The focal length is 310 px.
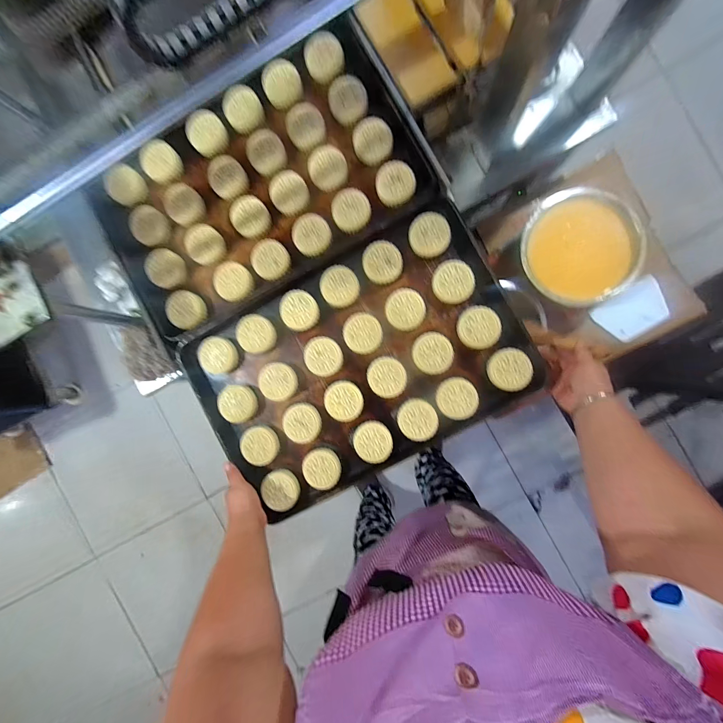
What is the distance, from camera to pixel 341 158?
575 millimetres

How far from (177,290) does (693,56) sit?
2.350 m

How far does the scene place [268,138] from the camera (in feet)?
1.938

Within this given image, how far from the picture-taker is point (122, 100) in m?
0.436

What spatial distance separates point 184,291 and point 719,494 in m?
1.920

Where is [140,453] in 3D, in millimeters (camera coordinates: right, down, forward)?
(-1022, 427, 1433)

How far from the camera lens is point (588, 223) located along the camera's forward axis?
2.059 ft

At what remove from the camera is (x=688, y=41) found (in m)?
1.373

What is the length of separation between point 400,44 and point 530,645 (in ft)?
2.734

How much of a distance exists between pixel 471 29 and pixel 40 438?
2.047 m

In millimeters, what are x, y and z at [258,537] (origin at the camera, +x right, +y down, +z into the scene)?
(-163, 278, 488)

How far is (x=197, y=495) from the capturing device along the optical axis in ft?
4.785

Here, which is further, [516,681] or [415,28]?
[415,28]

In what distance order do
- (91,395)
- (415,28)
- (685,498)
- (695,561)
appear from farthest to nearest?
(91,395) > (415,28) > (685,498) > (695,561)

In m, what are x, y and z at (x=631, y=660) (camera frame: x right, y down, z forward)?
(0.180, 0.199, 0.206)

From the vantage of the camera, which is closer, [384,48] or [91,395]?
[384,48]

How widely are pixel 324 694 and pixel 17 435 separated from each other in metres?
1.871

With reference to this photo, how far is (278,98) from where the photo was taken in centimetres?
61.0

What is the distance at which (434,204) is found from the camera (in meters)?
0.564

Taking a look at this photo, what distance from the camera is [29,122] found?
25.91 inches

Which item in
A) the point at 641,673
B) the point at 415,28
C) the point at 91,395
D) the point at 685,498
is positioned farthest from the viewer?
the point at 91,395

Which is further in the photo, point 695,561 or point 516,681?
point 695,561

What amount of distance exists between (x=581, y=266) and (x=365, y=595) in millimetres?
783
